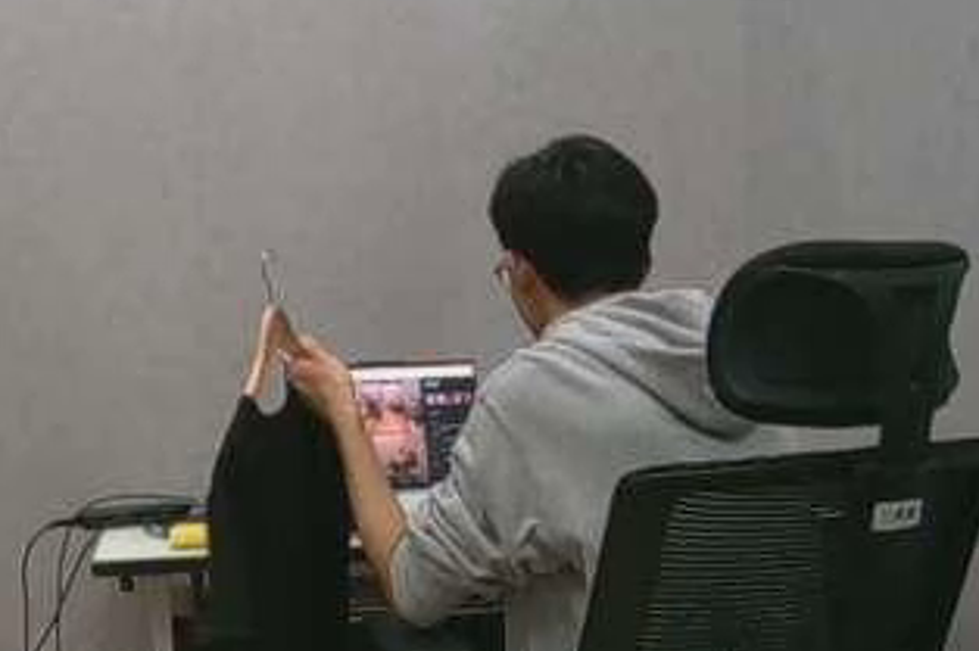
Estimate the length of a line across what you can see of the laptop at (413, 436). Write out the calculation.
Physical span ~ 21.9 cm
Opposite edges: (413, 365), (413, 487)
Span in the image = 487 - 365 = 122 px
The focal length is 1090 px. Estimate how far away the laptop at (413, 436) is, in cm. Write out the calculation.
Depth = focal length * physical span / span in the image = 1090 * 21.9 / 122 = 195.7 cm
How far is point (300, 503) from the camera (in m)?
1.32
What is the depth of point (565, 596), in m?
1.18
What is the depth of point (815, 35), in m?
1.95
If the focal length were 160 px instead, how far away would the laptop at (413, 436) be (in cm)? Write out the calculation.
Depth = focal length * physical span / span in the image = 160 * 21.9 / 122 = 28.7 cm
